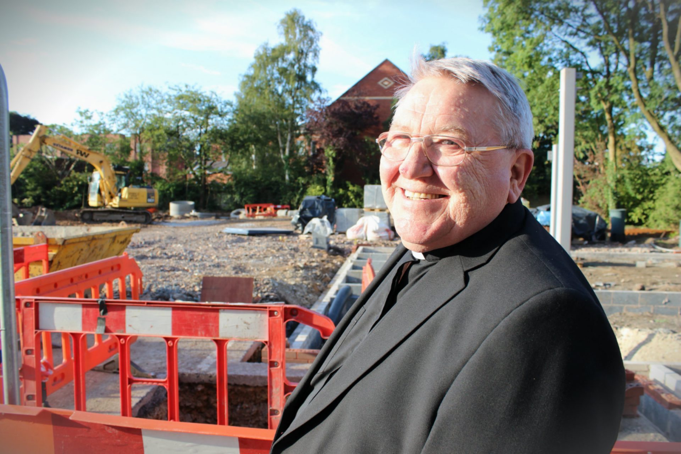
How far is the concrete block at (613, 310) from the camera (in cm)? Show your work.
Edges: (603, 309), (623, 307)
Real size: about 30.9 cm
Size in the image = sqrt((623 - 603)^2 + (309 - 307)^2) = 20 px
Focal length: about 460 px
Depth = focal length * real size / size in the image = 460 * 30.9 / 20 = 710.7 cm
